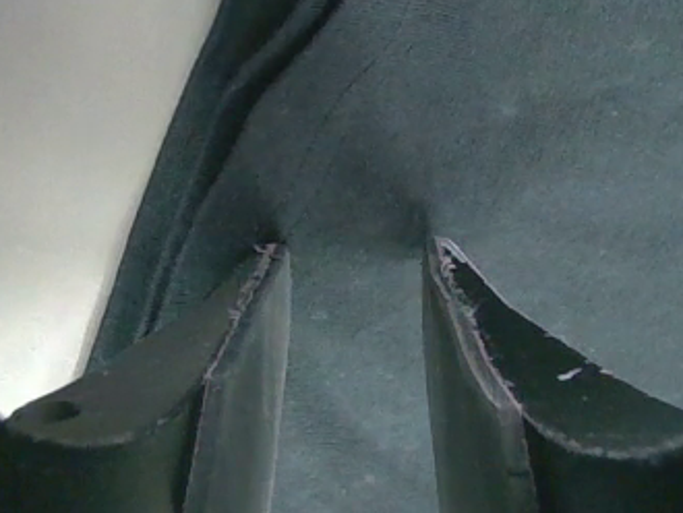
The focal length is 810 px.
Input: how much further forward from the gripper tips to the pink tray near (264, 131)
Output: This photo doesn't show any pink tray.
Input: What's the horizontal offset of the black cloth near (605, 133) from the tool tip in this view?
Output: right by 1.9 inches
